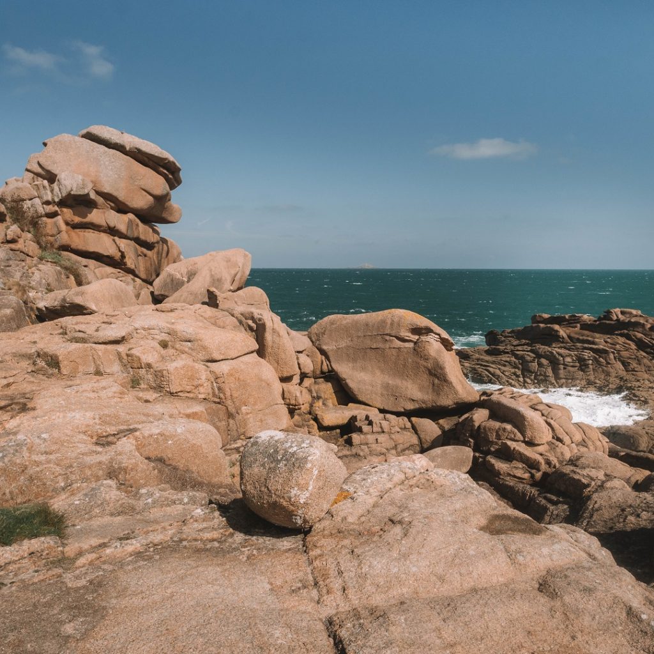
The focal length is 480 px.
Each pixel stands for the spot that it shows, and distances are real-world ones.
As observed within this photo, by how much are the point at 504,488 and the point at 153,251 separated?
63.7 feet

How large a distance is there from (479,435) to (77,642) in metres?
14.6

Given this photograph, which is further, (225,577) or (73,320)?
(73,320)

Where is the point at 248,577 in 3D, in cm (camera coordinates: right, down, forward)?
(-97, 309, 598)

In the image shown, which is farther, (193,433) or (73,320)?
(73,320)

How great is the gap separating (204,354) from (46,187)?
41.0 feet

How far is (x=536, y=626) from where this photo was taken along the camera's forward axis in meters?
5.30

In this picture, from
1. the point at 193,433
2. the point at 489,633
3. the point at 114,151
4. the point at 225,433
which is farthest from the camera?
the point at 114,151

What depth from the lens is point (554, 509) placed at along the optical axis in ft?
43.8

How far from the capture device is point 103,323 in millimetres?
14242

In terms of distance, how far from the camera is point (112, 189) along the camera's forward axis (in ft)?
72.3

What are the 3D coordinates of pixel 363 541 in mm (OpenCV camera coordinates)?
(502, 2980, 6730)

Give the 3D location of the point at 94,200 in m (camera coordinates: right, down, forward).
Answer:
(-10.32, -5.62, 21.45)

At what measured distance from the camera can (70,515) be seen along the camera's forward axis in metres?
7.56

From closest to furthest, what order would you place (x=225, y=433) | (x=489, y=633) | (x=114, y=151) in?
(x=489, y=633)
(x=225, y=433)
(x=114, y=151)

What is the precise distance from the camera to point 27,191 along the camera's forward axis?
797 inches

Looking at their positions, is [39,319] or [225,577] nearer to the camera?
[225,577]

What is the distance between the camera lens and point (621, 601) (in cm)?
579

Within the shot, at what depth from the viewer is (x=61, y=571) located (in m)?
5.94

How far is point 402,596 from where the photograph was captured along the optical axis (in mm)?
5727

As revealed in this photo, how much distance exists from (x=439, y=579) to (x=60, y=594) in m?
4.44

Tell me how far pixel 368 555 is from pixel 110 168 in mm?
21393

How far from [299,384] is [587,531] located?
34.1 feet
